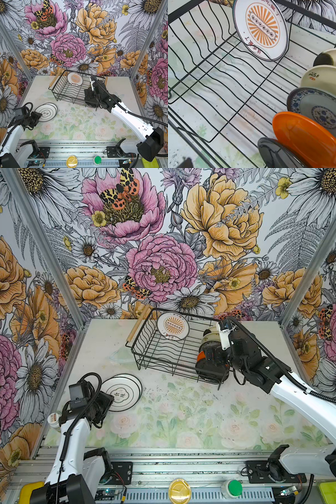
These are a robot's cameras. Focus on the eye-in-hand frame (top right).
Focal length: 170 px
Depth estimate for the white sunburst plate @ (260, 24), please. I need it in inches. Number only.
17.0
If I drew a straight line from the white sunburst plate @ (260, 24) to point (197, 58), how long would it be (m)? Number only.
0.211
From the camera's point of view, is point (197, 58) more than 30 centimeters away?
yep
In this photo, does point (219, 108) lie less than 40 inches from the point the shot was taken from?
yep
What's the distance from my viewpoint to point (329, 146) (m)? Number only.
0.234
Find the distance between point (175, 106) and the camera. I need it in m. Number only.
0.457
